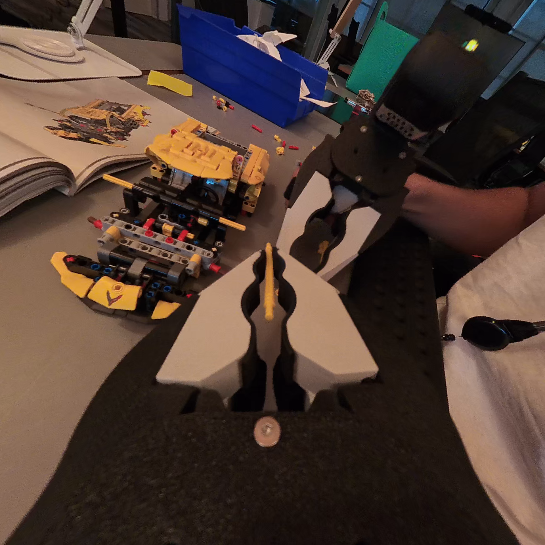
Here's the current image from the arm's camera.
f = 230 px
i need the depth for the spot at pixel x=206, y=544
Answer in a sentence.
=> The range from the camera to the spot at pixel x=206, y=544 is 3.7 cm.
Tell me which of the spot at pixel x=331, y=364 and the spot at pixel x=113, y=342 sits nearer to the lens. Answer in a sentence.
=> Comparing the spot at pixel x=331, y=364 with the spot at pixel x=113, y=342, the nearer to the camera is the spot at pixel x=331, y=364.
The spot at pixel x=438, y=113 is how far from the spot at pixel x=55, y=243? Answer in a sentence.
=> The estimated distance from the spot at pixel x=438, y=113 to the spot at pixel x=55, y=243 is 27.7 cm.
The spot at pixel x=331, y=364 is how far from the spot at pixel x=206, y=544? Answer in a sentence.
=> The straight-line distance between the spot at pixel x=206, y=544 and the spot at pixel x=331, y=364 is 4.5 cm.
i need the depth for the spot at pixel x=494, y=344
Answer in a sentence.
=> In this image, the depth of the spot at pixel x=494, y=344 is roughly 20.9 cm.
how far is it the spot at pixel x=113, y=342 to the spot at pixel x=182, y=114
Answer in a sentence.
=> A string stretched from the spot at pixel x=113, y=342 to the spot at pixel x=182, y=114 would measure 39.6 cm.
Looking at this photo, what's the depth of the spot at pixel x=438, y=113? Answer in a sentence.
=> Looking through the camera, the spot at pixel x=438, y=113 is about 13.0 cm away.
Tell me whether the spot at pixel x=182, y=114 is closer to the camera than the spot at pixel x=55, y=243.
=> nope
